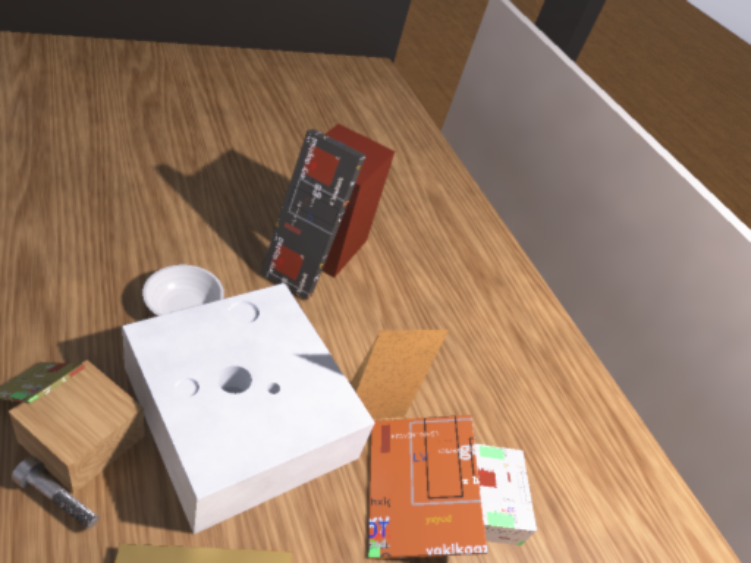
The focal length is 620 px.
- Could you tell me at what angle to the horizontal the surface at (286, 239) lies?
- 73°
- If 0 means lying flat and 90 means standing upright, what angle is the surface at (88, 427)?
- 0°
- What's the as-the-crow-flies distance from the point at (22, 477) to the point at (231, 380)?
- 7 inches
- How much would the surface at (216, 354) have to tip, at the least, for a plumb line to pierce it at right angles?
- 0°
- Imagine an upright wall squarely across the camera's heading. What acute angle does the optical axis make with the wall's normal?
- 43°
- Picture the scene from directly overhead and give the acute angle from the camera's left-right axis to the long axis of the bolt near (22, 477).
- 30°
